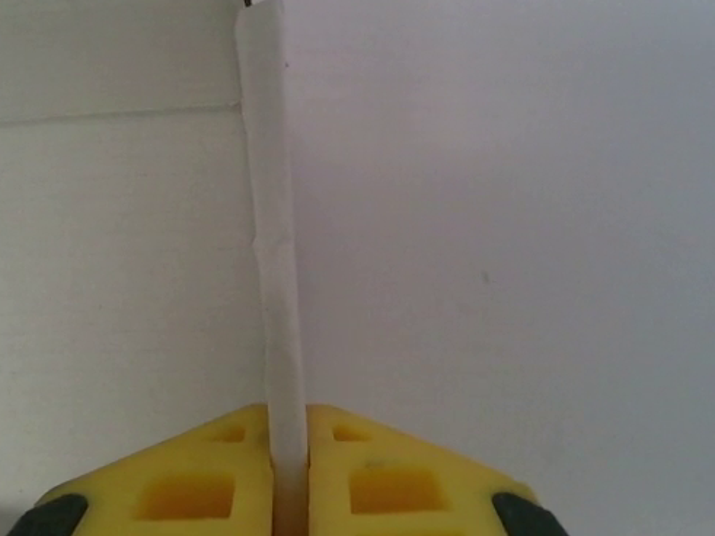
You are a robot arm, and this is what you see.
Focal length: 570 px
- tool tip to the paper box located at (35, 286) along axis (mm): 25
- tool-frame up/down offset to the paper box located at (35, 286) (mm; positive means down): -11
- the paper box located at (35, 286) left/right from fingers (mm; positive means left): 50
